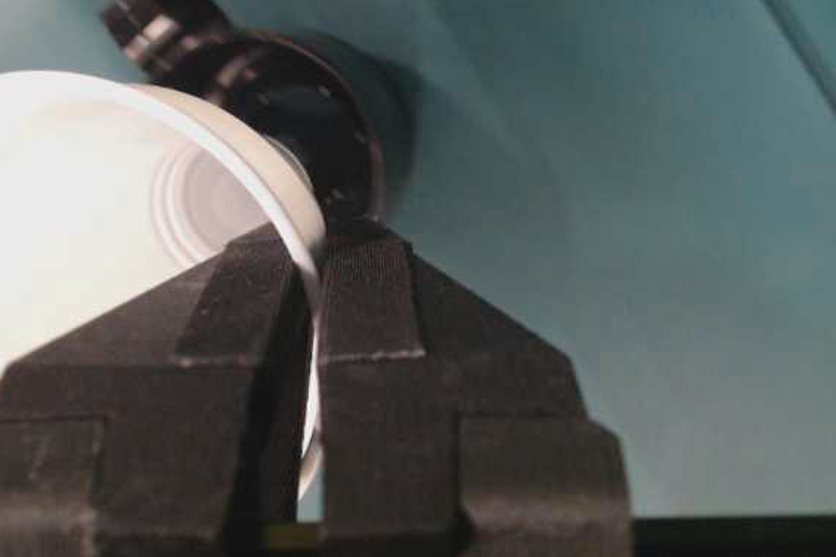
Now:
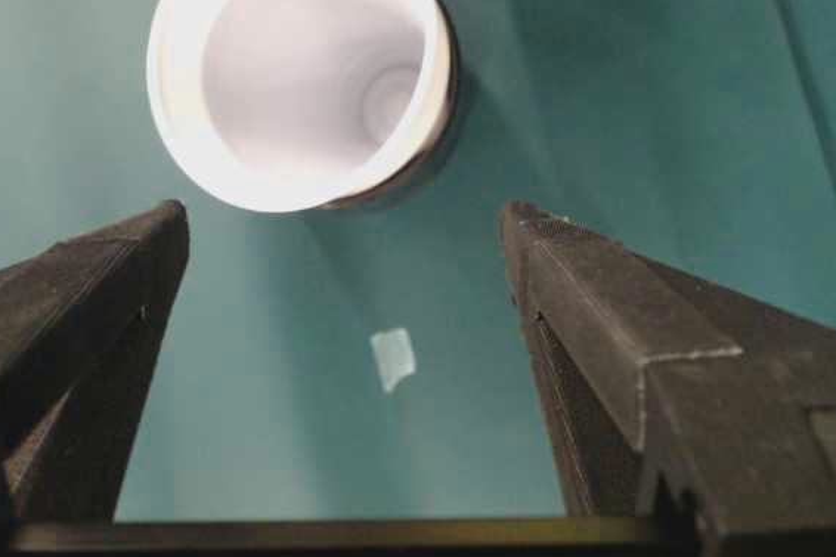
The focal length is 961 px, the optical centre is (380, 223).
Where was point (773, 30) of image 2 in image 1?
out of view
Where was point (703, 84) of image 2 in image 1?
[657, 14]
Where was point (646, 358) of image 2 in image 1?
on the gripper
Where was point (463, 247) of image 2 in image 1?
[458, 247]
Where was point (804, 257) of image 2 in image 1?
[807, 163]
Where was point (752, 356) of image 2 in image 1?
on the gripper
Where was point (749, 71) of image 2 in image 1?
out of view
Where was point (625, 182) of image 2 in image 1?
[602, 139]
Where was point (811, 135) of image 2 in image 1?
[786, 33]
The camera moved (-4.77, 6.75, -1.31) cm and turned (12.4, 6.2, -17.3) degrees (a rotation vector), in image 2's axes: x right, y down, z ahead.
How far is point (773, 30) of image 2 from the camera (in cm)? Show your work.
In image 1: out of view, so can't triangulate
Estimated depth: about 30.9 cm
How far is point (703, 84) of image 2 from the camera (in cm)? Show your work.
In image 1: (657, 14)
Lens distortion: small
Without the rotation = (657, 14) rotated by (-12.4, -6.2, 17.3) degrees = (562, 297)
Disparity in y = 297 - 84 = 213 px
Pixels from centre = 297 - 223 = 74 px
Depth = (focal length * move down - pixels from centre * move ahead) / disparity = (961 * 6.75 - 74 * (-1.31)) / 213 = (6486.75 - (-96.94)) / 213 = 6583.69 / 213 = 30.9 cm
